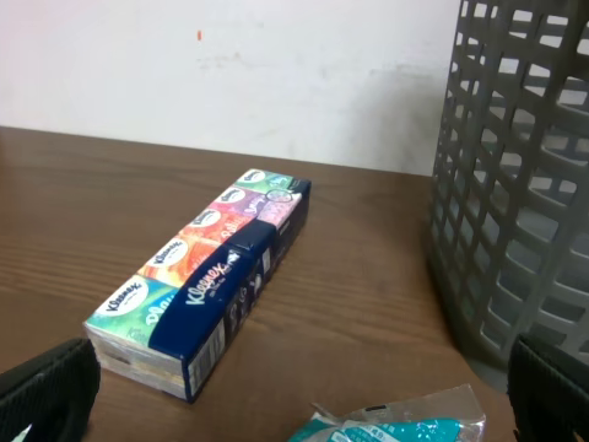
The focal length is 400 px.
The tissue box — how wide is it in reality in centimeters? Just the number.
8.5
